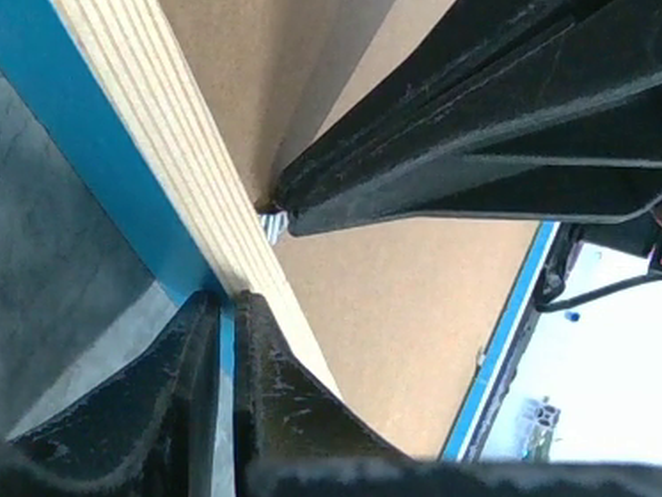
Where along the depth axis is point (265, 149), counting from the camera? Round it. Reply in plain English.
The distance between the lens and point (265, 149) is 16 cm.
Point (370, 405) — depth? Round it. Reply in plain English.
The z-distance from the camera to point (370, 405) is 31 cm.
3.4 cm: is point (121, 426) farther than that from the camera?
Yes
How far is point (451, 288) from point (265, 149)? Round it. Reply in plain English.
distance from point (451, 288) to point (265, 149) is roughly 22 cm
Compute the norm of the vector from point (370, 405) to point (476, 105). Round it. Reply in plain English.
The real-world distance between point (370, 405) and point (476, 105) is approximately 19 cm.
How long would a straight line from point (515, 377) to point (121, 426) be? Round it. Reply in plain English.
The estimated distance from point (121, 426) to point (515, 377) is 66 cm.
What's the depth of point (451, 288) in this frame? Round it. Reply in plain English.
Measured from the camera, point (451, 288) is 36 cm away.
